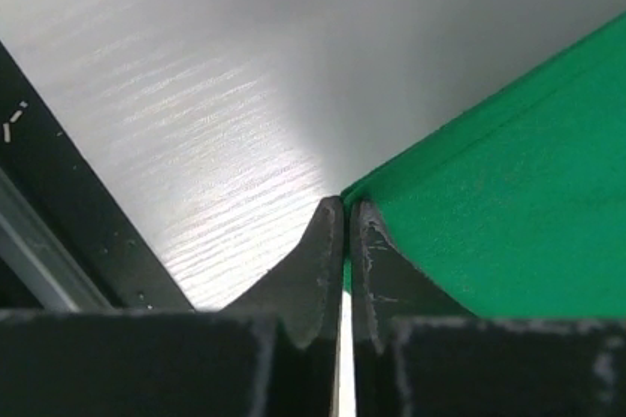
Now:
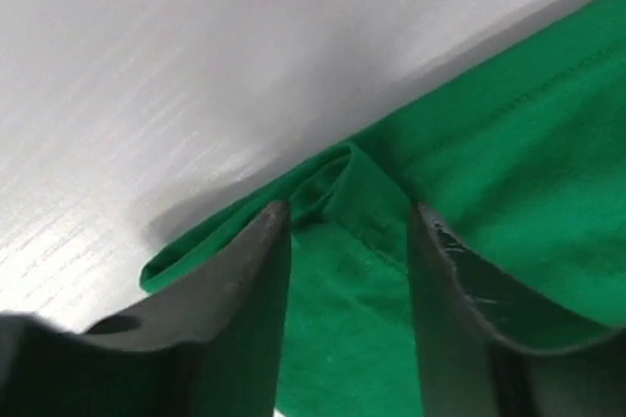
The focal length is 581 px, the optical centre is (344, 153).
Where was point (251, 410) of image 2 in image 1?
on the gripper
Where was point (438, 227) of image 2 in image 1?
on the gripper
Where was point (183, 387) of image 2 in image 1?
on the gripper
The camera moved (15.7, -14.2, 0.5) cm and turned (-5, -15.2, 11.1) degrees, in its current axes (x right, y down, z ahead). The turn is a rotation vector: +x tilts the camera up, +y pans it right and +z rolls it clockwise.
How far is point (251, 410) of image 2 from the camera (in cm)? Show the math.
Same point in image 1: it moves with the camera, so can't triangulate
Depth by eye ≈ 9.3 cm
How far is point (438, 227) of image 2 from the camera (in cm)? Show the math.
Same point in image 1: it moves with the camera, so can't triangulate
Depth by eye ≈ 12.4 cm
